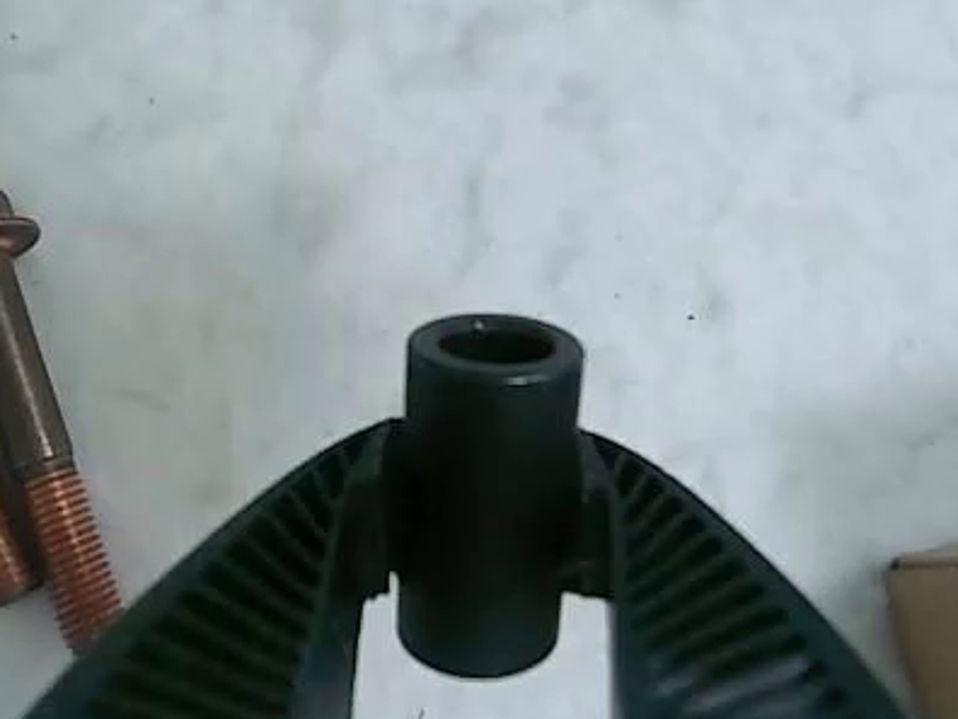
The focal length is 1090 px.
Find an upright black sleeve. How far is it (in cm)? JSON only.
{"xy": [489, 521], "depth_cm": 12.1}
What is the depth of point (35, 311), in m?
0.185
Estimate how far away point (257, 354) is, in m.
0.189
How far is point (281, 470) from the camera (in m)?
0.184
